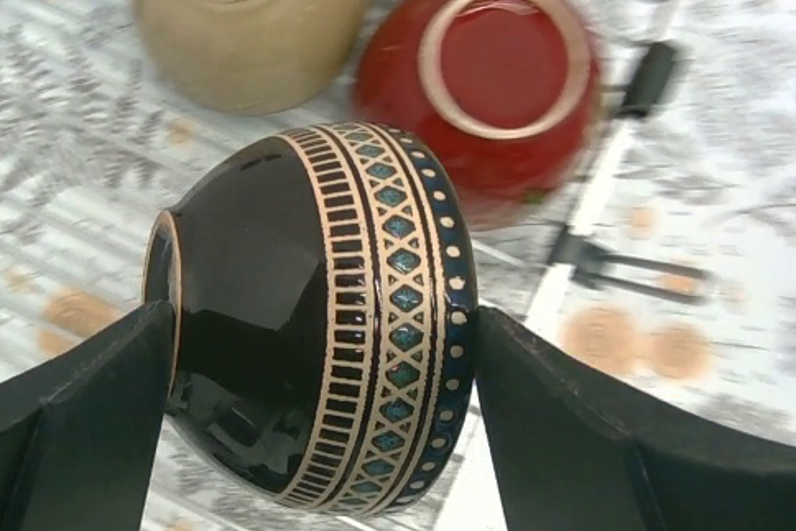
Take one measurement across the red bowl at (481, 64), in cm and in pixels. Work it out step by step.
Physical size ≈ 9.4 cm
Opposite edges: (404, 2), (575, 165)
Size in the image = √((575 - 404)² + (165 - 2)²) = 236 px
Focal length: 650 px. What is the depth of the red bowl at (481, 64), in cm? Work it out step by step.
Depth = focal length × physical size / size in the image = 650 × 9.4 / 236 = 25.9 cm
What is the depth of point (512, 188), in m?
0.253
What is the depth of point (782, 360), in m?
0.334
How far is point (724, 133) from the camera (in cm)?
34.0
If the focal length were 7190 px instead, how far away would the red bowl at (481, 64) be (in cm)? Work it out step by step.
Depth = focal length × physical size / size in the image = 7190 × 9.4 / 236 = 286.4 cm
